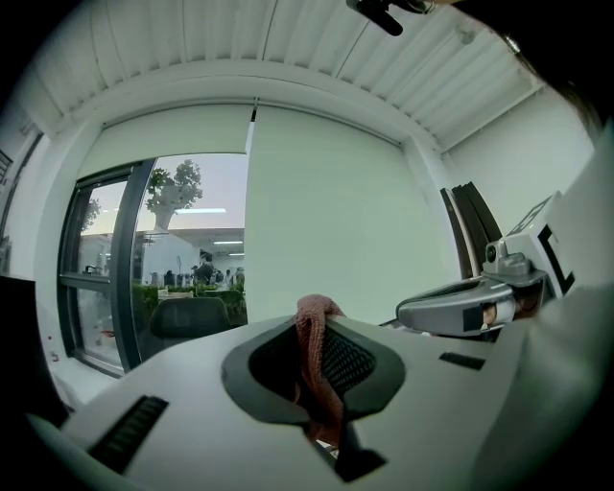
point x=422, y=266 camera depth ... 107.3 cm
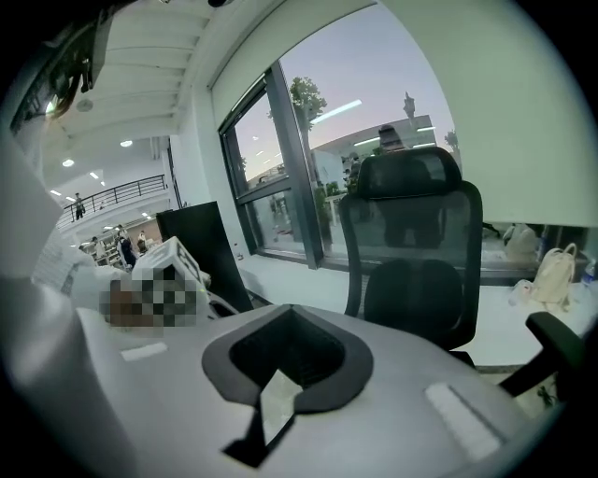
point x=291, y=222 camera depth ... 119.8 cm
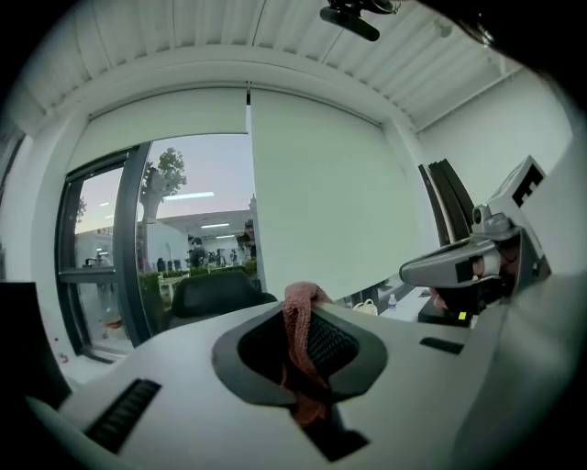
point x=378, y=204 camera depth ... 106.9 cm
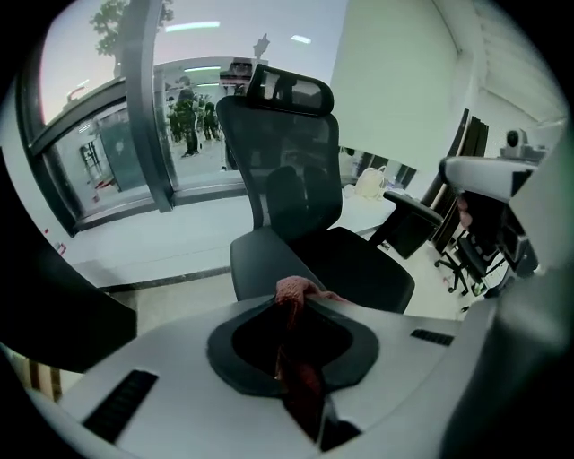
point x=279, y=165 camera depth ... 45.2 cm
